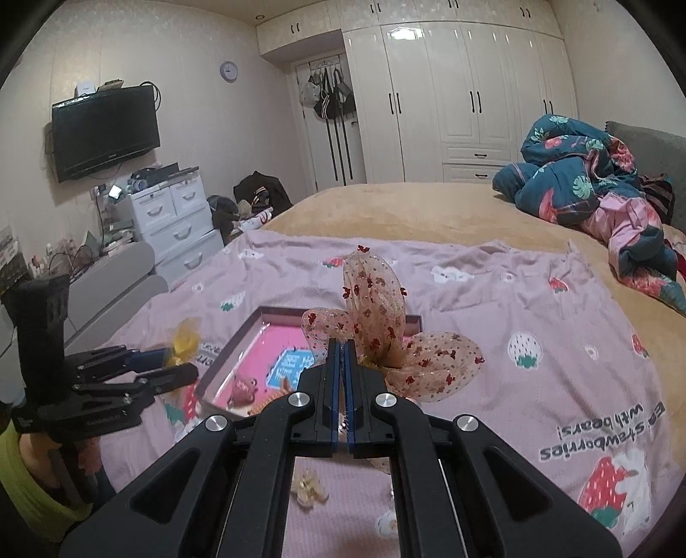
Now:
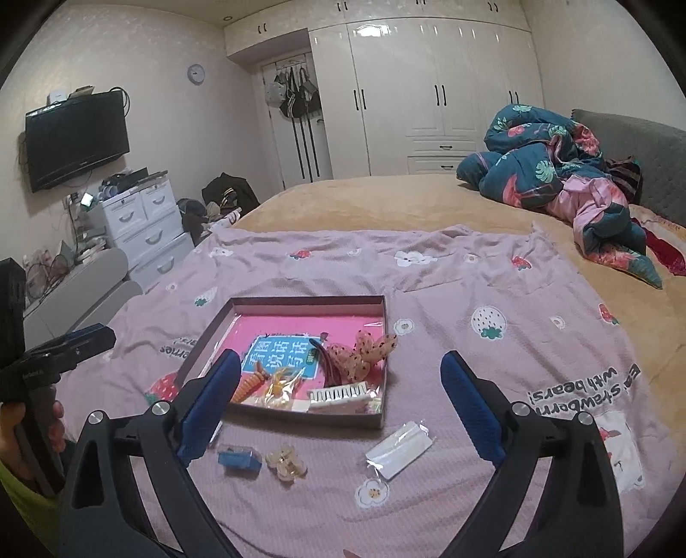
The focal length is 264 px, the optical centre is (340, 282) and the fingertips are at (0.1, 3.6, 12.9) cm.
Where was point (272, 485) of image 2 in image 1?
[290, 508]
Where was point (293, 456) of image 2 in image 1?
[315, 482]
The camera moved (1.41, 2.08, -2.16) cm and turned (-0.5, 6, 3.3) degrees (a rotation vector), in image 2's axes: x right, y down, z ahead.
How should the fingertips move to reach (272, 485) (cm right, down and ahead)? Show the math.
Match in image 1: (290, 508)
Lens distortion: too large to triangulate
Depth: about 22.0 cm
Right of the camera: about -7.6 cm
Down from the camera: about 22.4 cm
From the fingertips = (right, down, depth) - fingertips = (-7.6, 22.4, 22.0) - (0.1, 3.6, 12.9) = (-7.7, 18.8, 9.1) cm
Between the fingers? no
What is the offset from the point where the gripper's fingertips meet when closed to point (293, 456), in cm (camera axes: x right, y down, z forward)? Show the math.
Match in image 1: (315, 482)
Lens distortion: too large to triangulate
Depth: about 23.3 cm
Right of the camera: about -5.0 cm
Down from the camera: about 18.4 cm
From the fingertips = (right, down, depth) - fingertips = (-5.0, 18.4, 23.3) - (0.1, 3.6, 12.9) = (-5.1, 14.8, 10.4) cm
Between the fingers? no
